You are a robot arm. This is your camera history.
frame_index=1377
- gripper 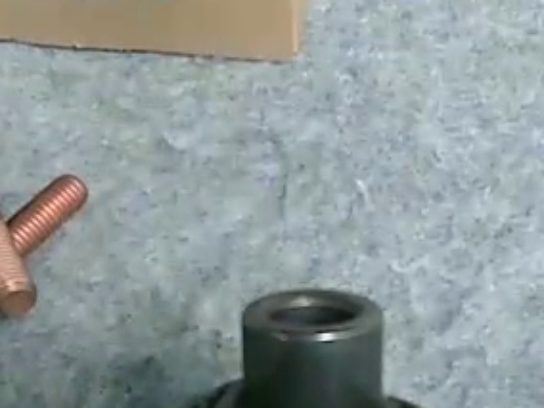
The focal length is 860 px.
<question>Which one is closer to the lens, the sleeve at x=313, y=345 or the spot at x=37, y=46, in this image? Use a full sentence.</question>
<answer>For the sleeve at x=313, y=345 versus the spot at x=37, y=46, closer to the camera is the sleeve at x=313, y=345.</answer>
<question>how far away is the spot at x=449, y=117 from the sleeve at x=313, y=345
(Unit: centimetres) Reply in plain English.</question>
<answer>Straight-line distance, the sleeve at x=313, y=345 to the spot at x=449, y=117: 14.4 centimeters.</answer>
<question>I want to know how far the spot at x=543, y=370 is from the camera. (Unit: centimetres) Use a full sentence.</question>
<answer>The spot at x=543, y=370 appears at a camera distance of 19.0 centimeters.</answer>
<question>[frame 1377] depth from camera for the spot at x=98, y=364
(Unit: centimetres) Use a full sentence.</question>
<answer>The z-distance from the camera to the spot at x=98, y=364 is 20.1 centimeters.</answer>
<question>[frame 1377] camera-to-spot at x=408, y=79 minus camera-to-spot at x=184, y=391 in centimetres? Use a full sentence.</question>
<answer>Taking the spot at x=184, y=391 as the reference, the spot at x=408, y=79 is farther away by 5.8 centimeters.</answer>
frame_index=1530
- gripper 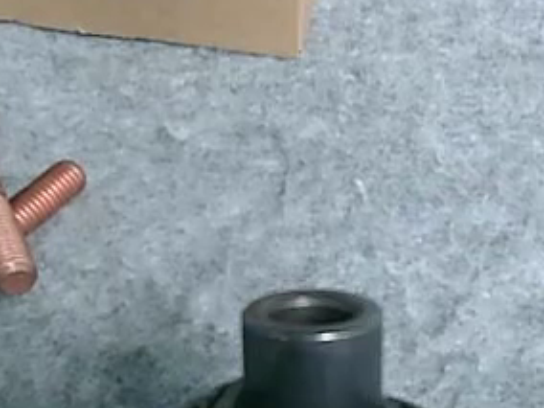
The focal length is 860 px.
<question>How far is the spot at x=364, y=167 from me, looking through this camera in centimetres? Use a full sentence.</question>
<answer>The estimated depth of the spot at x=364, y=167 from the camera is 23.3 centimeters.</answer>
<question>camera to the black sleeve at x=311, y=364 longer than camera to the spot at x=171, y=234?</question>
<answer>Nope.</answer>
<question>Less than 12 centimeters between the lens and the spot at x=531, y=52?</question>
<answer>Nope.</answer>
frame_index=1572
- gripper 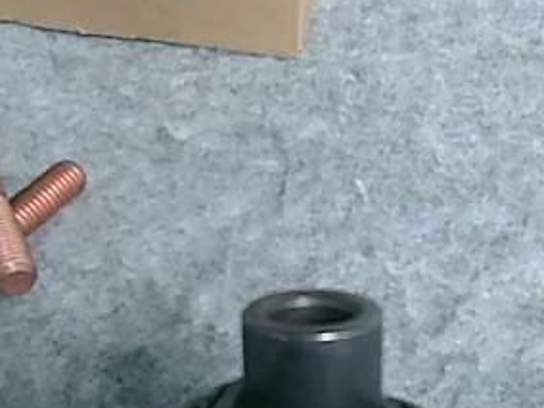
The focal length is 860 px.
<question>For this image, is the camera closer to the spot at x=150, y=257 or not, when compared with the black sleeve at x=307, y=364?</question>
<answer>Nope.</answer>
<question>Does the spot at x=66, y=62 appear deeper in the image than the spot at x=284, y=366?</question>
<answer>Yep.</answer>
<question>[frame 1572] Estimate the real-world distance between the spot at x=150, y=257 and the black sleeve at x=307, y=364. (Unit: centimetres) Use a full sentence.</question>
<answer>The distance of the spot at x=150, y=257 from the black sleeve at x=307, y=364 is about 10.8 centimeters.</answer>
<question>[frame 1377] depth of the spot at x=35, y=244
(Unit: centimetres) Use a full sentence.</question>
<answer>The z-distance from the camera to the spot at x=35, y=244 is 21.9 centimeters.</answer>
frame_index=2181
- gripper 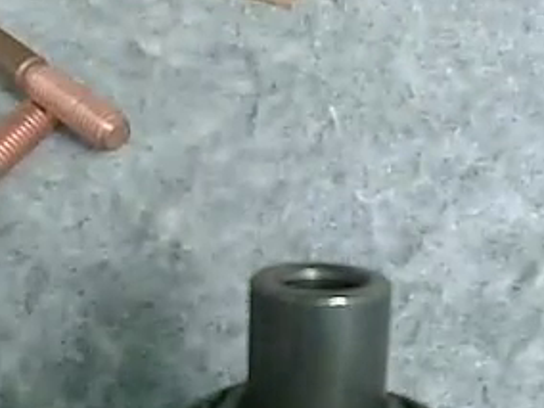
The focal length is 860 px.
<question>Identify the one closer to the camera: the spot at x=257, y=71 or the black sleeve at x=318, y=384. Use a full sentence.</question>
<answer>In the depth comparison of the spot at x=257, y=71 and the black sleeve at x=318, y=384, the closer one is the black sleeve at x=318, y=384.</answer>
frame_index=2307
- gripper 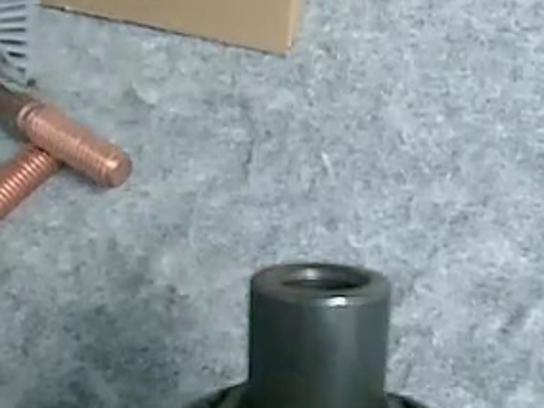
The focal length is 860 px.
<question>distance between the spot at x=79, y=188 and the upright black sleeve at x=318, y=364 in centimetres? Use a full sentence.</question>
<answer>From the spot at x=79, y=188 to the upright black sleeve at x=318, y=364 it is 12.8 centimeters.</answer>
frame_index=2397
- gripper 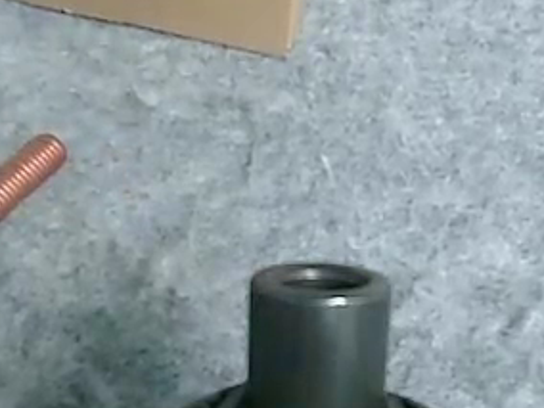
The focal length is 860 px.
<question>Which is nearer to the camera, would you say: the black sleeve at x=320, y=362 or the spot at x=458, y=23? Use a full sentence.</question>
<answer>Comparing how far the black sleeve at x=320, y=362 and the spot at x=458, y=23 are from the camera, the nearer is the black sleeve at x=320, y=362.</answer>
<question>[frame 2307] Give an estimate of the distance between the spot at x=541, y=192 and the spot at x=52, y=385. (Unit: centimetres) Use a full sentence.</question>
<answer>The segment joining the spot at x=541, y=192 and the spot at x=52, y=385 has a length of 13.4 centimeters.</answer>
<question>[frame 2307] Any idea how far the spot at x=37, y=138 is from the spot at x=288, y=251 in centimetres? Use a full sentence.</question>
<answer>The real-world distance between the spot at x=37, y=138 and the spot at x=288, y=251 is approximately 6.7 centimeters.</answer>
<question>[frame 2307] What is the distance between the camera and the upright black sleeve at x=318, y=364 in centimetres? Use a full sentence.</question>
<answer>The upright black sleeve at x=318, y=364 appears at a camera distance of 11.0 centimeters.</answer>
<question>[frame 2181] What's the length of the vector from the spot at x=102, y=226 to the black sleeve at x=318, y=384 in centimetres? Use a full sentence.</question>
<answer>The real-world distance between the spot at x=102, y=226 and the black sleeve at x=318, y=384 is approximately 10.8 centimeters.</answer>
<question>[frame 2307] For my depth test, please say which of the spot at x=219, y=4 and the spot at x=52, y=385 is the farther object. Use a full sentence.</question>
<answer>Between the spot at x=219, y=4 and the spot at x=52, y=385, the greater distance from the camera belongs to the spot at x=219, y=4.</answer>
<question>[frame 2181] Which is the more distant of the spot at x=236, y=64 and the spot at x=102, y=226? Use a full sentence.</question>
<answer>Comparing the spot at x=102, y=226 and the spot at x=236, y=64, the more distant object is the spot at x=236, y=64.</answer>
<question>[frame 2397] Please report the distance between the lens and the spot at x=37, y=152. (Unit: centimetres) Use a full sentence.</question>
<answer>The spot at x=37, y=152 is at a depth of 22.4 centimeters.</answer>
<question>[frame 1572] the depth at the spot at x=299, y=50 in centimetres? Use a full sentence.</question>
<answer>The spot at x=299, y=50 appears at a camera distance of 25.9 centimeters.</answer>
